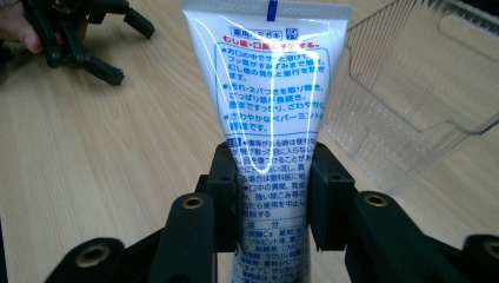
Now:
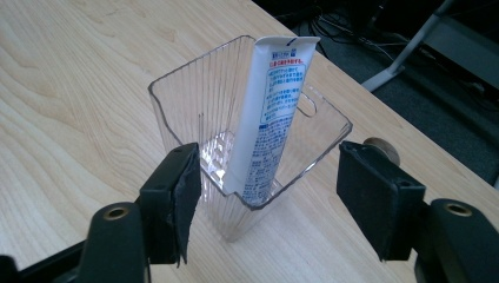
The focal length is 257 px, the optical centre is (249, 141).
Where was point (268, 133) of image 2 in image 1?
moved
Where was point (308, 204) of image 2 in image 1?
[471, 165]
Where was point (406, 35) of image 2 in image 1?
out of view
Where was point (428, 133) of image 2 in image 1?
out of view
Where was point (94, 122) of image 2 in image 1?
hidden
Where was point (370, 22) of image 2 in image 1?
out of view
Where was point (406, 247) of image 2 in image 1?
on the gripper
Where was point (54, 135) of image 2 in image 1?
hidden
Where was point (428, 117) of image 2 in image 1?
out of view
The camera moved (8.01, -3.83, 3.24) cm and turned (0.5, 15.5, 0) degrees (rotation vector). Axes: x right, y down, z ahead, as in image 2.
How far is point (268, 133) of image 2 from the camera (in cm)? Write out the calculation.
In image 1: it moved, so can't triangulate
Depth by eye ≈ 16.5 cm
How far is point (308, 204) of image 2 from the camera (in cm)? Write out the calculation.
In image 1: (471, 165)
Lens distortion: small
With the camera's turn undone = (471, 165) rotated by (-0.5, -15.5, 0) degrees = (371, 163)
Shift in x = 371 - 308 = 63 px
Pixels from centre = 371 - 249 = 122 px
Depth = (focal length × move right - pixels from centre × move ahead) / shift = (257 × 8.01 - 122 × 3.24) / 63 = (2058.57 - 395.28) / 63 = 1663.29 / 63 = 26.4 cm
